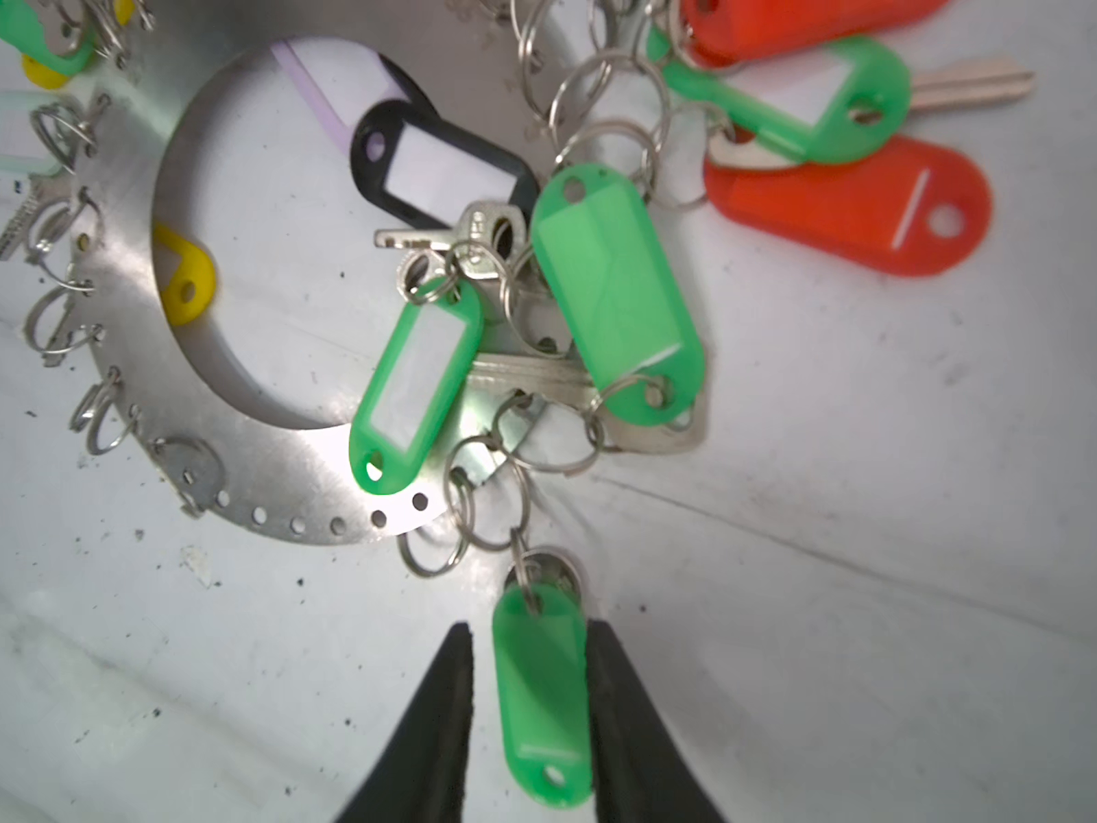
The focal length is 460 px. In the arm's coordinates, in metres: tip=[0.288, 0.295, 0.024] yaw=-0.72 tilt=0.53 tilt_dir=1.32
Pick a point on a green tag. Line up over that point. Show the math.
Green tag: pixel (540, 704)
Where the gripper would land: (520, 651)
Offset right in the picture ≈ 0.006 m
Offset up in the picture ≈ -0.005 m
Picture right, in the arm's axes = (cos(yaw), sin(yaw)) = (cos(-0.72), sin(-0.72)) = (0.752, -0.659)
Picture up, in the arm's axes = (-sin(yaw), cos(yaw)) = (0.659, 0.752)
Move = offset right · picture right + offset up · picture up = 0.006 · (0.752, -0.659) + (-0.005) · (0.659, 0.752) = (0.001, -0.008) m
Goal = tip + move = (0.288, 0.295) + (0.001, -0.008) = (0.289, 0.287) m
Distance to move = √(0.001² + (-0.008)²) = 0.008 m
Lined up before moving (within 0.02 m)? 0.008 < 0.02, so yes
